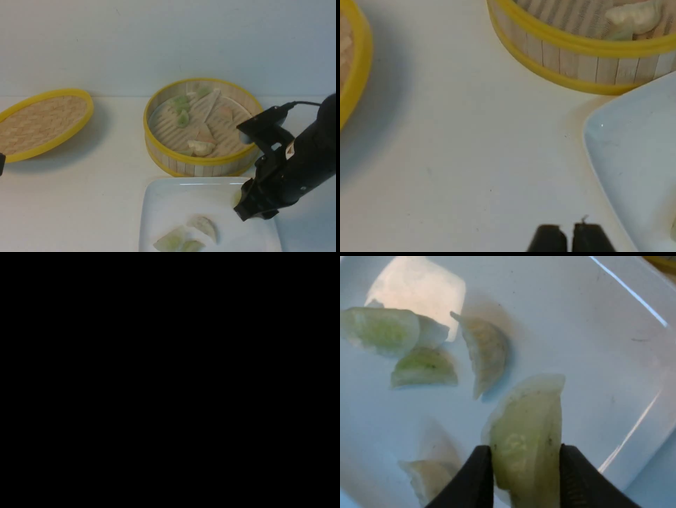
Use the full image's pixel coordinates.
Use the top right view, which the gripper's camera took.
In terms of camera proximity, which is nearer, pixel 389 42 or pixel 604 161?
pixel 604 161

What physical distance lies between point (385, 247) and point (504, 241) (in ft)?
0.311

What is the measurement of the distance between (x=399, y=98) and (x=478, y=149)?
0.095m

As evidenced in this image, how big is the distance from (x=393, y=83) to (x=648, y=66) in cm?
24.2

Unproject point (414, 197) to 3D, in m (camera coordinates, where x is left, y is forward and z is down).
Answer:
(0.079, 0.463, 0.061)

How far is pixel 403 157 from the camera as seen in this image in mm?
483

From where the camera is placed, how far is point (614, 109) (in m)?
0.476

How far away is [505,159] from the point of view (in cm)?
47.5

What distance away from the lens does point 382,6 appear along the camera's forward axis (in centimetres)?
57.7

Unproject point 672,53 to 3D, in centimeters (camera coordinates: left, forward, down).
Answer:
(-14.6, 46.4, -6.5)

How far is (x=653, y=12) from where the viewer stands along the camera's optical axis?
493 millimetres

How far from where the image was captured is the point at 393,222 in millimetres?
452

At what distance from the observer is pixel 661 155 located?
464mm

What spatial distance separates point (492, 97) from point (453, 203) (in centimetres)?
11.1

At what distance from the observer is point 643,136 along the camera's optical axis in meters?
0.475

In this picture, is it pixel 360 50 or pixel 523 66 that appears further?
pixel 523 66

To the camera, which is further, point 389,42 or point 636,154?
point 389,42
